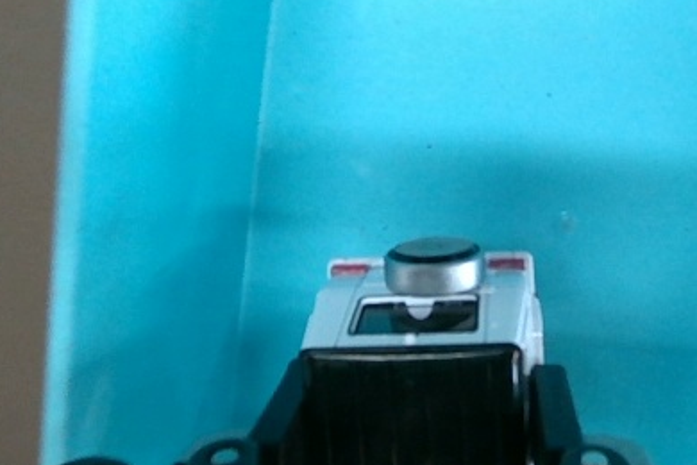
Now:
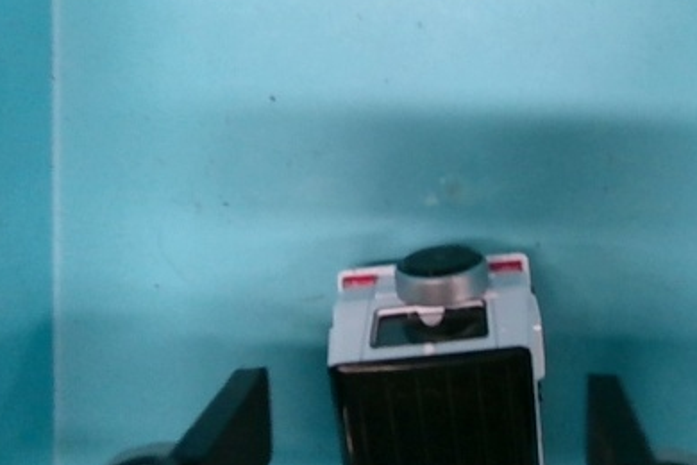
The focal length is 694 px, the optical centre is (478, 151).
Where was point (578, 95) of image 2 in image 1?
[667, 152]
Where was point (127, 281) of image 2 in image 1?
[301, 287]
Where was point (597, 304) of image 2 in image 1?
[674, 320]
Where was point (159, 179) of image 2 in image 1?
[334, 206]
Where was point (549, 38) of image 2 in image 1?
[647, 107]
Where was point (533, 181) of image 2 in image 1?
[628, 219]
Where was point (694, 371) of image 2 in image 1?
out of view
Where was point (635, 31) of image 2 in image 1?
out of view
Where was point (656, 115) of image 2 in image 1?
out of view
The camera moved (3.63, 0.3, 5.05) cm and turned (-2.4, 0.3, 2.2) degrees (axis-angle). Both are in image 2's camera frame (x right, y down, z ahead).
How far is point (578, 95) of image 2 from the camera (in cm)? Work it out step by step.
Match in image 1: (667, 152)
Lens distortion: small
With the camera's turn undone = (667, 152) rotated by (2.4, -0.3, -2.2) degrees = (663, 116)
Parallax in x = 663 - 578 = 85 px
Pixels from centre = 663 - 478 = 185 px
Depth = (focal length * move right - pixels from centre * move ahead) / parallax = (694 * 3.63 - 185 * 5.05) / 85 = (2519.22 - 934.25) / 85 = 1584.97 / 85 = 18.6 cm
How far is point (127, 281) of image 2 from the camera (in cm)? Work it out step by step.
Match in image 1: (301, 287)
Lens distortion: small
With the camera's turn undone = (301, 287) rotated by (2.4, -0.3, -2.2) degrees = (303, 264)
Parallax in x = 303 - 127 = 176 px
Pixels from centre = 303 - 478 = -175 px
Depth = (focal length * move right - pixels from centre * move ahead) / parallax = (694 * 3.63 - (-175) * 5.05) / 176 = (2519.22 - (-883.75)) / 176 = 3402.97 / 176 = 19.3 cm
